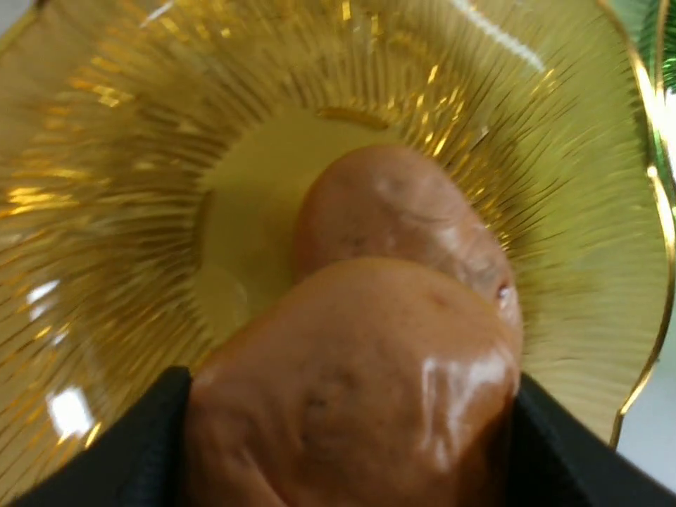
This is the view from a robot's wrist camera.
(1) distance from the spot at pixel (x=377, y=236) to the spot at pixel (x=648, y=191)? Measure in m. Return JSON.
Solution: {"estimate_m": 0.129}
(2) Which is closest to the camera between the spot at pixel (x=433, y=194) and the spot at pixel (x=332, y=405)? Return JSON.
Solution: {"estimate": "spot at pixel (x=332, y=405)"}
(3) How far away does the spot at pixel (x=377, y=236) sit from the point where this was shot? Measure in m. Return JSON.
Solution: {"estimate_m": 0.187}
